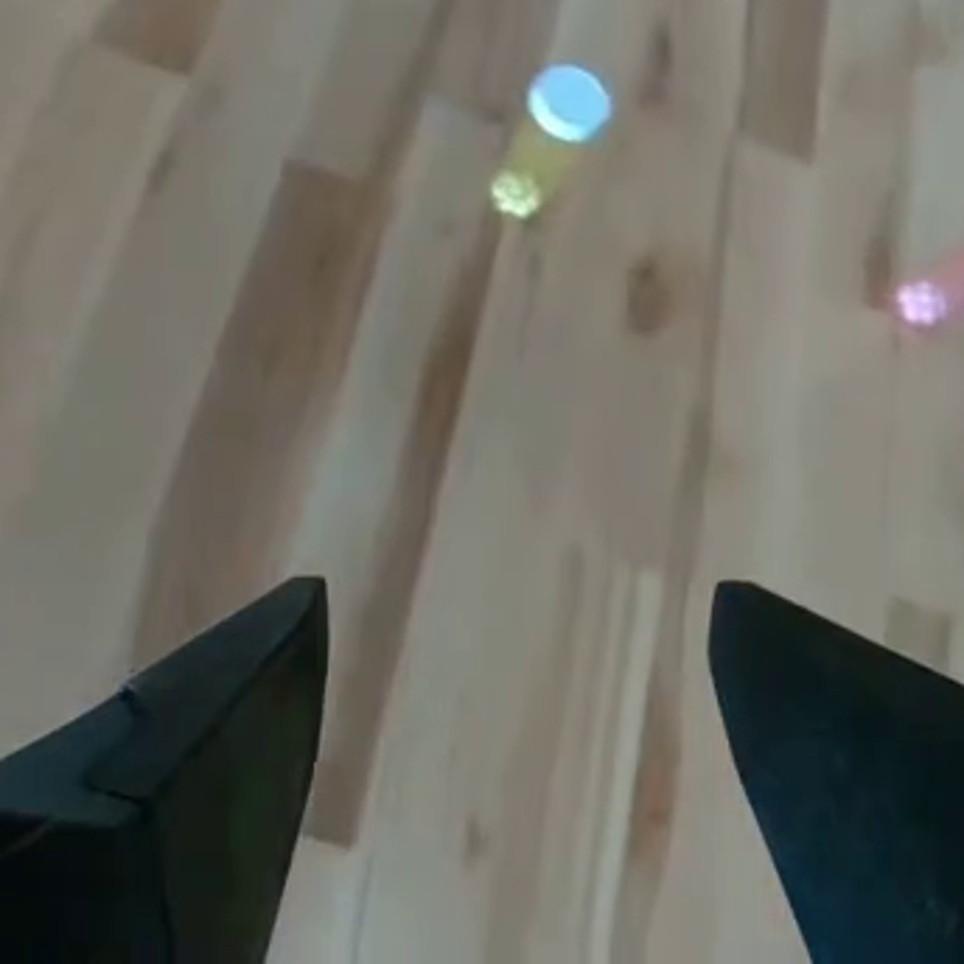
From the fingertips, the distance to the small bottle @ column 570, row 99 comes to 248 mm.
